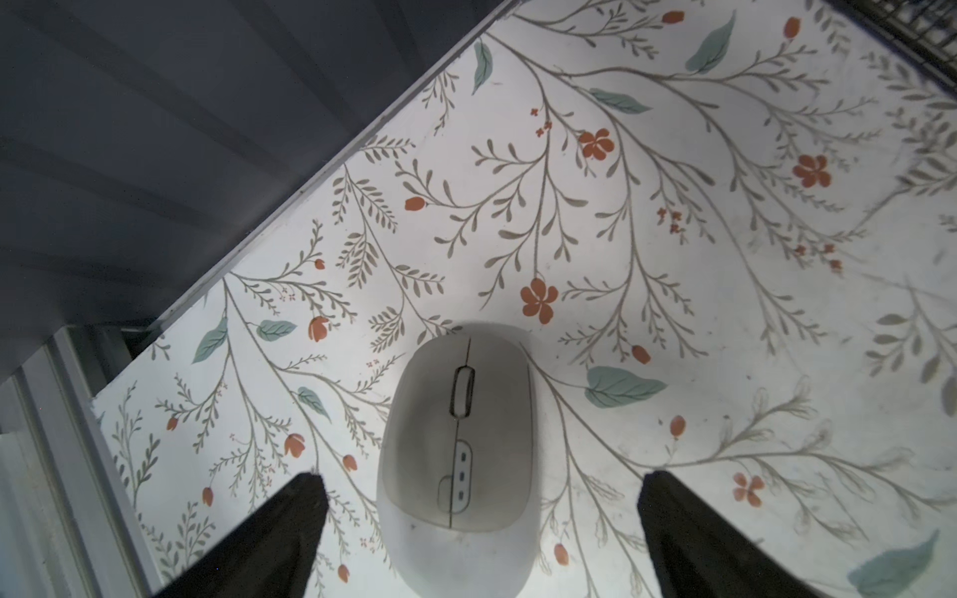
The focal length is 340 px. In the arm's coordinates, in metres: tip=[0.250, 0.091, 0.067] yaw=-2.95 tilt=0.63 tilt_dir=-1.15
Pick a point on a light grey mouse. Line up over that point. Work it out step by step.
Light grey mouse: at (456, 445)
Spot straight below the gripper: (492, 453)
Gap right in the picture ≈ -0.014 m
Gap up in the picture ≈ 0.003 m
Picture right, in the arm's axes = (cos(yaw), sin(yaw)) = (cos(-2.95), sin(-2.95)) = (-0.982, -0.190)
Picture up, in the arm's axes = (-sin(yaw), cos(yaw)) = (0.190, -0.982)
Move = gap right · picture right + gap up · picture up = -0.014 · (-0.982, -0.190) + 0.003 · (0.190, -0.982) = (0.014, 0.000) m
Goal = tip + move = (0.250, 0.091) + (0.014, 0.000) = (0.264, 0.091) m
Distance to move = √(0.014² + 0.000²) = 0.014 m
Lined up to begin with (within 0.02 m)? 0.014 < 0.02, so yes
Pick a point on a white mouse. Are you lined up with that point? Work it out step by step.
White mouse: at (456, 499)
Spot straight below the gripper: (492, 453)
Gap right in the picture ≈ -0.013 m
Gap up in the picture ≈ -0.014 m
Picture right, in the arm's axes = (cos(yaw), sin(yaw)) = (cos(-2.95), sin(-2.95)) = (-0.982, -0.190)
Picture up, in the arm's axes = (-sin(yaw), cos(yaw)) = (0.190, -0.982)
Move = gap right · picture right + gap up · picture up = -0.013 · (-0.982, -0.190) + (-0.014) · (0.190, -0.982) = (0.010, 0.016) m
Goal = tip + move = (0.250, 0.091) + (0.010, 0.016) = (0.260, 0.107) m
Distance to move = √(0.010² + 0.016²) = 0.019 m
Lined up (within 0.02 m)? 0.019 < 0.02, so yes
